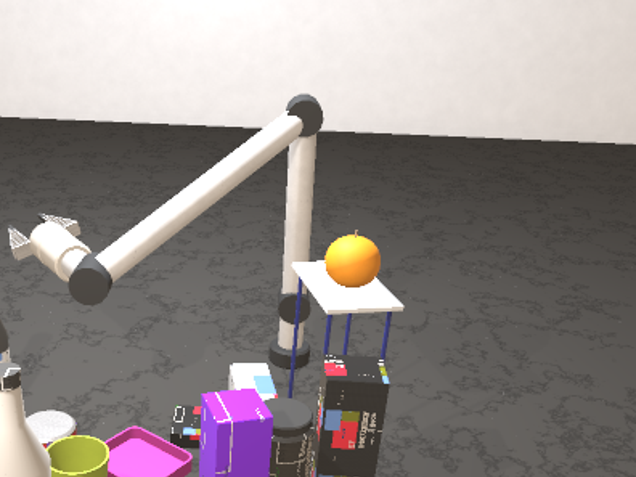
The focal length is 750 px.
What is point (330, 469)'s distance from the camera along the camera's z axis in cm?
97.5

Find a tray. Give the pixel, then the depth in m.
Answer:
(143, 463), 1.060 m

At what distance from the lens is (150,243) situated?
3.569ft

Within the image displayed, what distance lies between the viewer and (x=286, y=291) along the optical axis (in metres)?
1.351

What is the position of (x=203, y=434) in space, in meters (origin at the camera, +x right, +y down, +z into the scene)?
(-0.140, 0.241, 0.902)

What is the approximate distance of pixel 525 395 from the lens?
4.522ft

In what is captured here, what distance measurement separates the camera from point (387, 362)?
1.449 metres

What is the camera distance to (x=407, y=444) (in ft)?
3.910

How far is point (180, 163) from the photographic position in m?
2.781

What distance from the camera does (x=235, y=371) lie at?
1.212 metres
